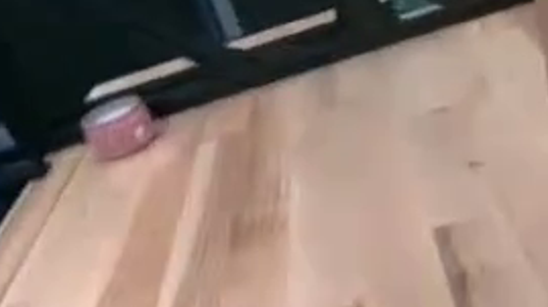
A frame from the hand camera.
Distance of the surface at (530,112) from the lens? Report lengths in cm. Answer: approx. 46.4 centimetres
Distance of the surface at (416,15) from the lens? Report lengths in cm. Answer: approx. 67.8 centimetres
Distance of the surface at (445,173) from the lens? Report lengths in cm. Answer: approx. 43.6 centimetres
Distance of the surface at (194,210) from the lens? Report lengths in cm. Answer: approx. 52.2 centimetres
Distance of the surface at (53,289) from the lens? Report lengths in cm. Answer: approx. 49.2 centimetres
Distance of the surface at (92,98) from the lens? Report lengths in cm. Answer: approx. 77.8 centimetres
the depth at the surface at (23,265)? Report lengths in cm. Answer: approx. 54.6 centimetres
Please compute the straight-line distance between the surface at (23,265) and the surface at (92,98). Report lengths in cm. Answer: approx. 27.5 centimetres
